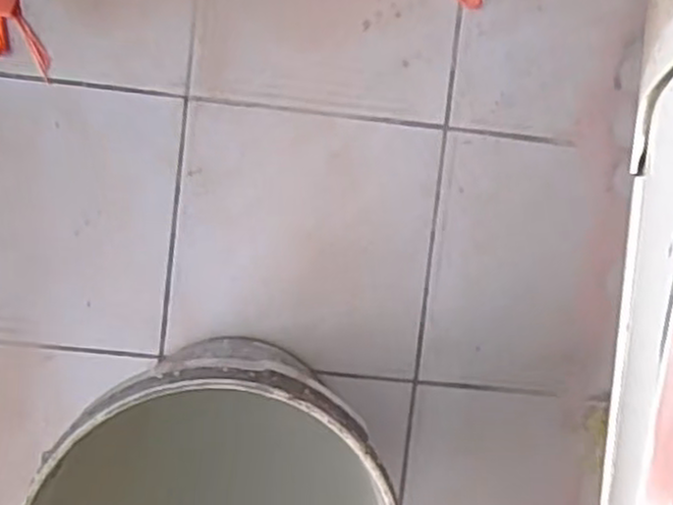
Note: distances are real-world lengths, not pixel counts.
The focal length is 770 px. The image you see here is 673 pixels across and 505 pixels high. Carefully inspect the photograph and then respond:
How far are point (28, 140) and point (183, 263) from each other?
0.725 feet

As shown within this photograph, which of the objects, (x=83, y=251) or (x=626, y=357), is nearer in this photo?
(x=626, y=357)

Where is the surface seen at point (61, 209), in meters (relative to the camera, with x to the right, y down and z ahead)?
(-0.316, -0.049, 0.877)

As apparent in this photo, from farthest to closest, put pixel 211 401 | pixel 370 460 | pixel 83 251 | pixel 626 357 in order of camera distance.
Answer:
1. pixel 83 251
2. pixel 211 401
3. pixel 626 357
4. pixel 370 460

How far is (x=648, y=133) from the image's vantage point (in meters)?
0.65

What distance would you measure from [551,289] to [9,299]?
0.65 metres

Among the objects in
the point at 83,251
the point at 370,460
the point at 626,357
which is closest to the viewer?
the point at 370,460

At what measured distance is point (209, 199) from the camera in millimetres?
897

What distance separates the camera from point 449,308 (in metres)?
0.94

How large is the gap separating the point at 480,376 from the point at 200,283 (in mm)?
362

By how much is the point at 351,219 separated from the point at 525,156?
227 mm

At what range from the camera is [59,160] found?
2.853 feet

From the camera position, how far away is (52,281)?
0.89m

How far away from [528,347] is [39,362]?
58.9 centimetres

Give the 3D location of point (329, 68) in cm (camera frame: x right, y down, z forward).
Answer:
(-0.8, -21.6, 90.4)

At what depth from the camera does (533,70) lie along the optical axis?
3.067 ft

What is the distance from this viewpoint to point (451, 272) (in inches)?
36.81

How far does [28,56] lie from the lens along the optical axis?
2.797 ft

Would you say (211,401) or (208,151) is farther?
(208,151)

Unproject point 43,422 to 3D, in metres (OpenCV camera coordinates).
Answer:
(-0.347, 0.202, 0.900)

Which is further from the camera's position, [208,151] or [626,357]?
[208,151]

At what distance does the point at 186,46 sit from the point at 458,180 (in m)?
0.36

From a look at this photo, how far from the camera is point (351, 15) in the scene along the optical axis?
89.9 cm
